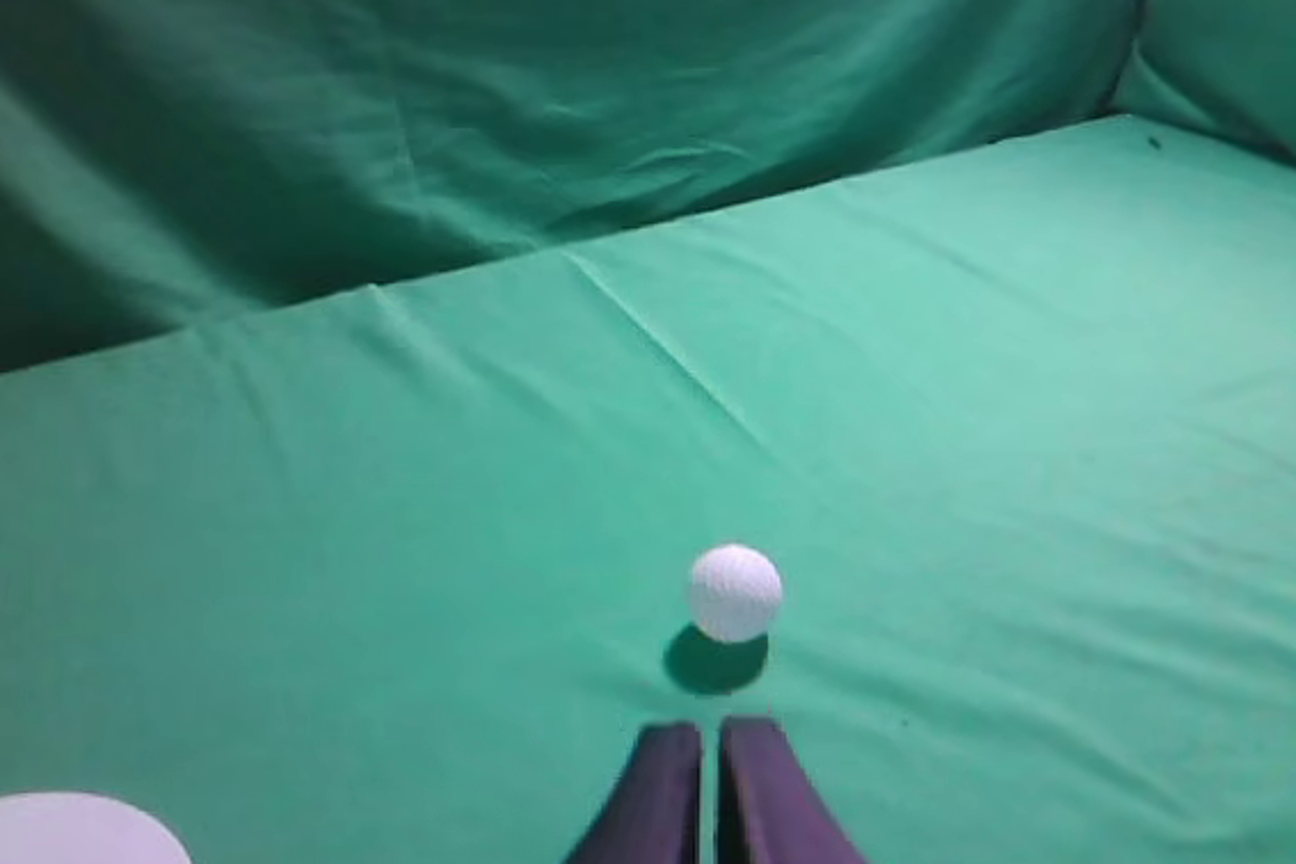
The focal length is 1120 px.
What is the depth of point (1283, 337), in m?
0.67
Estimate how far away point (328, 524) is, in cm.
54.2
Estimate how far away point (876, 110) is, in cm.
89.6
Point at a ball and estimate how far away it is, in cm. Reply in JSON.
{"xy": [732, 581], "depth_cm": 44.8}
